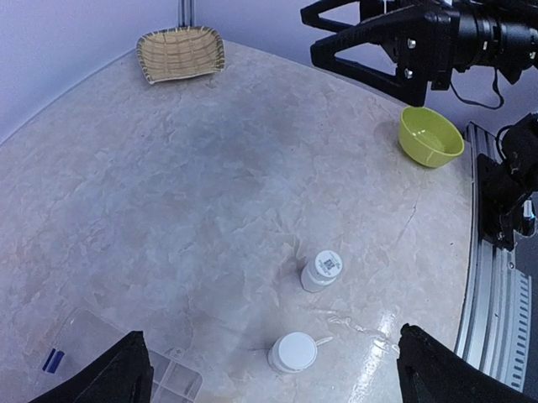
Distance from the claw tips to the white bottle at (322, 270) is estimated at 159 mm.
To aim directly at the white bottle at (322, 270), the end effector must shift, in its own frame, down.
